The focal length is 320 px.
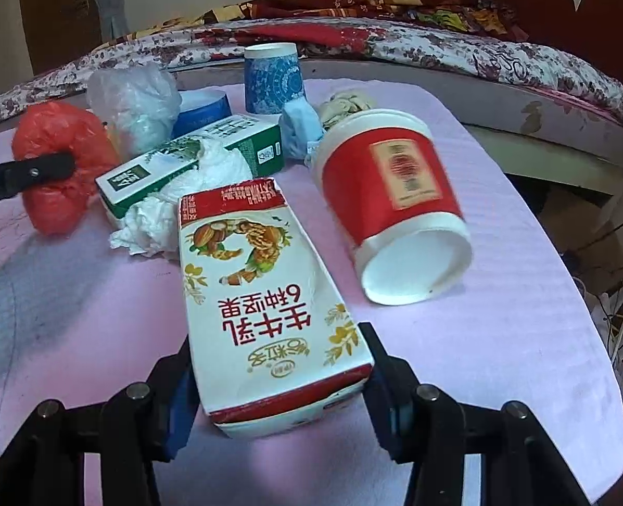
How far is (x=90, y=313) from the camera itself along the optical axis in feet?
0.47

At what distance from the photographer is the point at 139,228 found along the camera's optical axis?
157 millimetres

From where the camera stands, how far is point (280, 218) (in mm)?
131

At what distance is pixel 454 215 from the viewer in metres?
0.12

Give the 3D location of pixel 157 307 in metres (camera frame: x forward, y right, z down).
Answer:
(0.149, -0.078, 0.029)

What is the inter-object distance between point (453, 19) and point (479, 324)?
1317 mm

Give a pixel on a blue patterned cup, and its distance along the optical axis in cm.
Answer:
(271,78), 27.3 cm

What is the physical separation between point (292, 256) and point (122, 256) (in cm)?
12.8

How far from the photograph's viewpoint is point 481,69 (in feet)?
1.48

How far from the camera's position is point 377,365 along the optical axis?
8.8cm

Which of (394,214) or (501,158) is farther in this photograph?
(501,158)

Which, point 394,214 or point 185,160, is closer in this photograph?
point 394,214

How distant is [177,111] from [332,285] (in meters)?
0.18

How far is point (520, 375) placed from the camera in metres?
0.12

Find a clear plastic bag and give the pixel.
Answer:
(132, 100)

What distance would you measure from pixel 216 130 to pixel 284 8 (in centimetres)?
139.7

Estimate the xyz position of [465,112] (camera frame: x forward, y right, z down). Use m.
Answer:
(0.514, 0.298, -0.261)

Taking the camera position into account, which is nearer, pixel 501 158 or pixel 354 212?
pixel 354 212

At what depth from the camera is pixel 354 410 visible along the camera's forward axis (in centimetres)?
11.2
